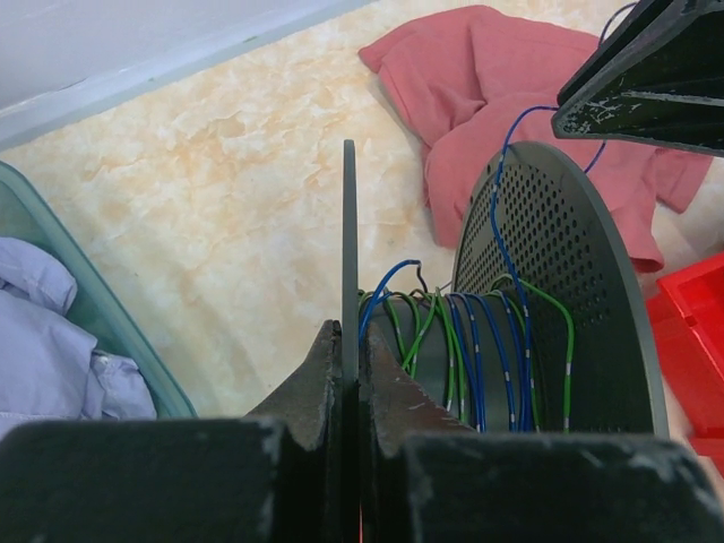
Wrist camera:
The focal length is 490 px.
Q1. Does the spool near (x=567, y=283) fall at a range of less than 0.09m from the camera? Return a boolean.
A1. False

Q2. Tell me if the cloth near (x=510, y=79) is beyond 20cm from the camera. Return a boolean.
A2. True

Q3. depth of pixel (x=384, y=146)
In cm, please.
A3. 47.9cm

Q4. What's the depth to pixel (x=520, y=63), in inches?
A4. 19.8in

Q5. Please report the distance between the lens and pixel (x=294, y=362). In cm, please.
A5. 41.1cm

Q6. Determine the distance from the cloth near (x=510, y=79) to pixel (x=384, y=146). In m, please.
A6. 0.144m

